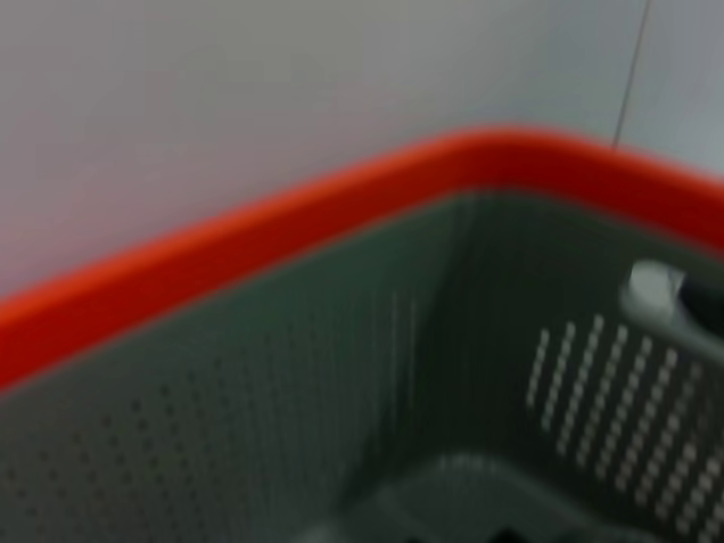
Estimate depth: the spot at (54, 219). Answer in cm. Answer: 20.6
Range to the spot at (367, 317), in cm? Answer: 27.5
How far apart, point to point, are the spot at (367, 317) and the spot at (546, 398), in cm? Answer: 9.6
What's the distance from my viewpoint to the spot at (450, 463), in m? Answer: 0.352
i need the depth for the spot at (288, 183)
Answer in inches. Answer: 10.2
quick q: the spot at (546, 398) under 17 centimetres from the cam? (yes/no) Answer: No
